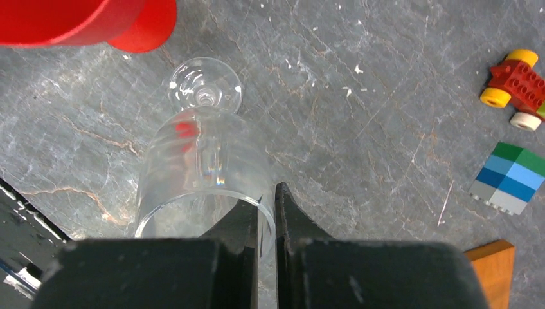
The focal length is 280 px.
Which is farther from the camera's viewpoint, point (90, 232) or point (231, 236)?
point (90, 232)

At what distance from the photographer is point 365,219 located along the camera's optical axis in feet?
1.176

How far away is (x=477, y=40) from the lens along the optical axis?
1.029 ft

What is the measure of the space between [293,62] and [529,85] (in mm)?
275

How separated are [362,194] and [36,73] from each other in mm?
353

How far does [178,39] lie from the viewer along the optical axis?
25.2 cm

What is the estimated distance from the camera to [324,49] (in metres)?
0.281

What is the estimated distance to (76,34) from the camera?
0.097 m

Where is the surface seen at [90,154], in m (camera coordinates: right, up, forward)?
(-0.174, 0.001, 0.265)

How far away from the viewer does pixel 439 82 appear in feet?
1.050

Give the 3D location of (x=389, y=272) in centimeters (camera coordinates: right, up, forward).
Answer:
(1.4, -1.4, 3.2)

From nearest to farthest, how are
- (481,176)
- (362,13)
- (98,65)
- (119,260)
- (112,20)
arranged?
(119,260) < (112,20) < (98,65) < (362,13) < (481,176)

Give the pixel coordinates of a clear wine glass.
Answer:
(205,174)

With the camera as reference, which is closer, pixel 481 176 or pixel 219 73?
pixel 219 73

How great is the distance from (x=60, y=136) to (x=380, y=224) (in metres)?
0.374

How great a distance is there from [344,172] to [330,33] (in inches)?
6.10

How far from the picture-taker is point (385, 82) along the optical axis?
12.05 inches

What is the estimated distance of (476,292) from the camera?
0.031 metres
